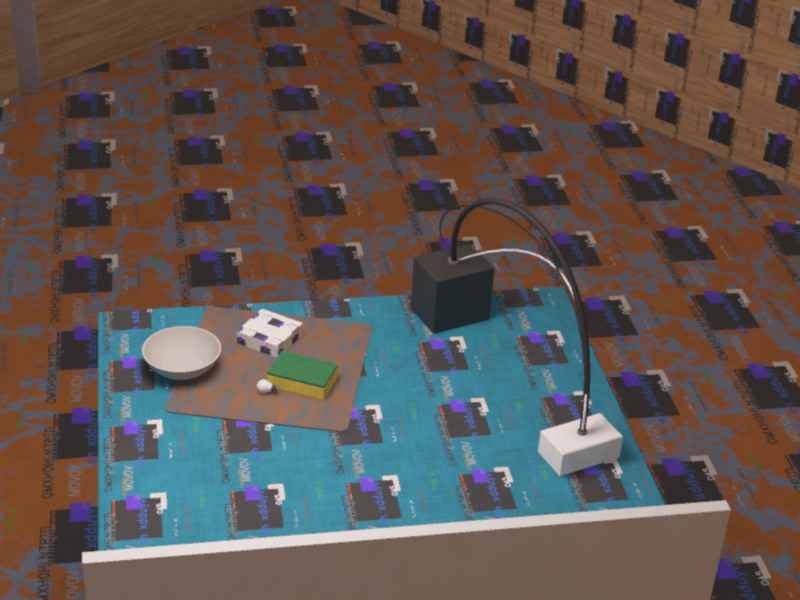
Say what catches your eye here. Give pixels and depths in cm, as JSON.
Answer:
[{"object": "bowl", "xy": [181, 352], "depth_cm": 259.0}]

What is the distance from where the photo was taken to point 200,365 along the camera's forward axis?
8.414 ft

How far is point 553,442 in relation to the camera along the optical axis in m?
2.37

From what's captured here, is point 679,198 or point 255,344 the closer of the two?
point 255,344

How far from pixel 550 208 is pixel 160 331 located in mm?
2557

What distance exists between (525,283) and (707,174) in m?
1.02

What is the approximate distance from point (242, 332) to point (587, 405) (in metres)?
0.64

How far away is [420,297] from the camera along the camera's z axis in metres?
2.70

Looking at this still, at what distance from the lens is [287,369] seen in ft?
8.27

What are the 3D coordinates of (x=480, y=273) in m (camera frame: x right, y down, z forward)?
(0.145, -0.048, 2.660)

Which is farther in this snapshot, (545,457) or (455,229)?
(455,229)

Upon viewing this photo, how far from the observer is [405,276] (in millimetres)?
4547

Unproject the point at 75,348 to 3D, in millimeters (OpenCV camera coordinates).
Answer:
(-915, 137, 4157)

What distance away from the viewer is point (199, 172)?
5025 mm

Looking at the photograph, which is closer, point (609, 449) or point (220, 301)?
point (609, 449)

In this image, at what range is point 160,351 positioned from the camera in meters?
2.57

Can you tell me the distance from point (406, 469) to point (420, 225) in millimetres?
2486

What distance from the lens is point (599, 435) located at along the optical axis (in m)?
2.39
